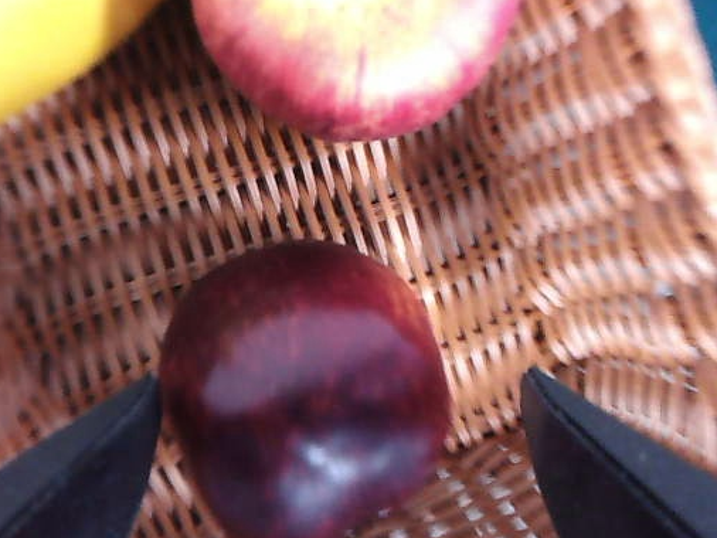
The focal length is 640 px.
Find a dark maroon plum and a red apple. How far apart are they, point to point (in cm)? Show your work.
Dark maroon plum: pixel (306, 414), depth: about 11.7 cm
Red apple: pixel (353, 9), depth: about 11.8 cm
Difference in the image plane: about 7.4 cm
Depth difference = 11.8 - 11.7 = 0.1 cm
Straight-line distance = sqrt(difference in the image plane^2 + depth difference^2) = sqrt(7.4^2 + 0.1^2) = 7.4 cm
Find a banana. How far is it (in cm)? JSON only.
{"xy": [7, 9], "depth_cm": 12.4}
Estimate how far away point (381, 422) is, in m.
0.119
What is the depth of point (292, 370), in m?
0.120
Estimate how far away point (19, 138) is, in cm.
17.1
